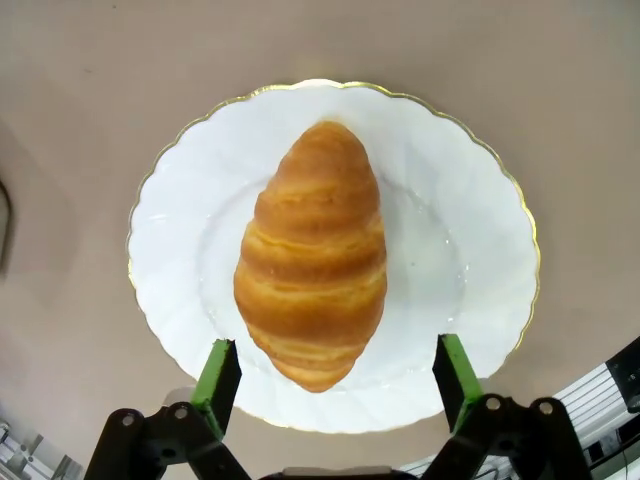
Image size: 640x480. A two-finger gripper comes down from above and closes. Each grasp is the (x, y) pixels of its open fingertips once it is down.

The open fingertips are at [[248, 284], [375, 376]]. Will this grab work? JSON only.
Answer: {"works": false, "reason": "finger_hits_object"}

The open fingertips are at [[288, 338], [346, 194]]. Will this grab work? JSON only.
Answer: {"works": false, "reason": "too_narrow"}

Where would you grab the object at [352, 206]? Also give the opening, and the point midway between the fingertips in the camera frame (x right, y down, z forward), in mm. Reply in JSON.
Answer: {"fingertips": [[225, 282], [411, 277]], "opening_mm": 88, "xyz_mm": [-3, 15, 164]}

